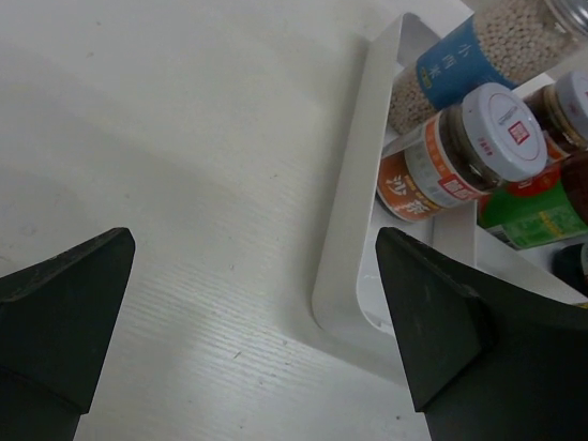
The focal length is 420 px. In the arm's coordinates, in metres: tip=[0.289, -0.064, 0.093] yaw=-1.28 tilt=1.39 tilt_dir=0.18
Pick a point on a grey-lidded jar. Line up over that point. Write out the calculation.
Grey-lidded jar: at (558, 9)
Spot straight below the gripper: (176, 287)
Gap right in the image ≈ 0.158 m
Gap up in the image ≈ 0.144 m
Image right, in the arm's axes = (cos(yaw), sin(yaw)) = (cos(-1.28), sin(-1.28)) = (0.287, -0.958)
Image up, in the arm's axes = (-sin(yaw), cos(yaw)) = (0.958, 0.287)
Move = gap right * image right + gap up * image up = 0.158 * (0.287, -0.958) + 0.144 * (0.958, 0.287) = (0.183, -0.110) m
New position = tip + move = (0.289, -0.064) + (0.183, -0.110) = (0.472, -0.174) m
Distance to move = sqrt(0.183^2 + (-0.110)^2) = 0.214 m
Lined up already (within 0.02 m)? 0.214 >= 0.02, so no
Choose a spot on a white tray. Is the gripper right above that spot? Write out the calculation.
White tray: at (349, 300)
Spot straight below the gripper: (176, 287)
Gap right in the image ≈ 0.079 m
Gap up in the image ≈ -0.006 m
Image right, in the arm's axes = (cos(yaw), sin(yaw)) = (cos(-1.28), sin(-1.28)) = (0.287, -0.958)
Image up, in the arm's axes = (-sin(yaw), cos(yaw)) = (0.958, 0.287)
Move = gap right * image right + gap up * image up = 0.079 * (0.287, -0.958) + (-0.006) * (0.958, 0.287) = (0.017, -0.077) m
New position = tip + move = (0.289, -0.064) + (0.017, -0.077) = (0.306, -0.141) m
Distance to move = sqrt(0.017^2 + (-0.077)^2) = 0.079 m
Lined up (within 0.02 m)? 0.079 >= 0.02, so no
